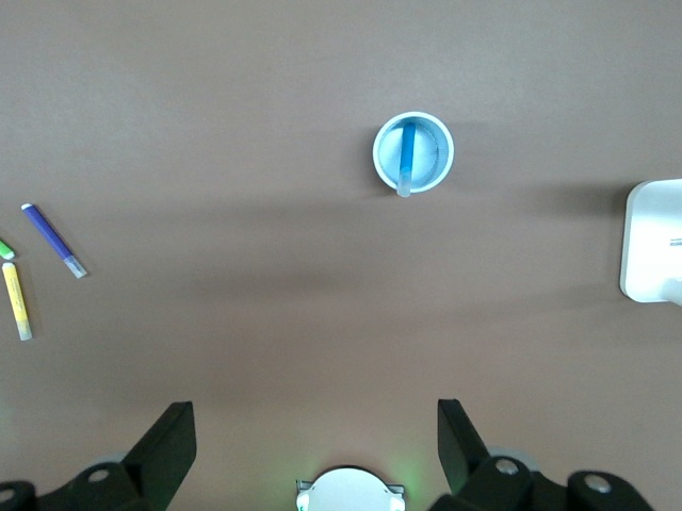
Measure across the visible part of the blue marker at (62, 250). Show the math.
Real span ~ 13.2 cm
Edges: (26, 204), (83, 276)
Span in the image = sqrt((83 - 26)**2 + (276 - 204)**2) = 92 px
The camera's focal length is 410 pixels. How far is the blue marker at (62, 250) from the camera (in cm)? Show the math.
Depth = focal length * real span / span in the image = 410 * 13.2 / 92 = 58.8 cm
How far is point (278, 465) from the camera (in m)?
0.716
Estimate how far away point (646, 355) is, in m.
0.607
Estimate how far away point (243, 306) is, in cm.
63.9
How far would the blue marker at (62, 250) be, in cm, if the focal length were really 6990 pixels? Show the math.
Depth = focal length * real span / span in the image = 6990 * 13.2 / 92 = 1002.9 cm
